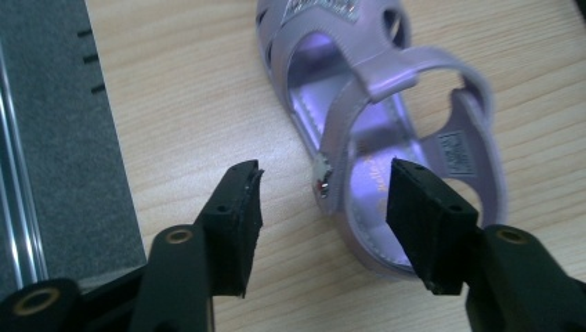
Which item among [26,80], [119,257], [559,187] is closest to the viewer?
[559,187]

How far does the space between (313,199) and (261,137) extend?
0.04 meters

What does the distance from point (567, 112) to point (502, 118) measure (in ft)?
0.11

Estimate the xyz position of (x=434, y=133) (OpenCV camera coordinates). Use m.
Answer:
(0.073, -0.017, 0.155)

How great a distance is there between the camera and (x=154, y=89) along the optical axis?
0.586ft

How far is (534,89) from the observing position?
16.3 cm

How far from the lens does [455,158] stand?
13.6 centimetres

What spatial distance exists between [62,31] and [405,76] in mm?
1246

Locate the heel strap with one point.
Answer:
(387, 68)

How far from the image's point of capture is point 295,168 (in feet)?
0.55

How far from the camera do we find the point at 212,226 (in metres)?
0.07

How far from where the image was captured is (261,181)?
0.551 ft

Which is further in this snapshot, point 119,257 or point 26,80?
point 26,80

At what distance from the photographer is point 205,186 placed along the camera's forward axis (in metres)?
0.17

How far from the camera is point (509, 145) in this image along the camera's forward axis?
16.0cm

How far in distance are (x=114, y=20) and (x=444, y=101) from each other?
0.20 m

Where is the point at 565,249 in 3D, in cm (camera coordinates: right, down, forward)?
(13.9, 4.3, 15.2)

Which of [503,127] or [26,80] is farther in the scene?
[26,80]
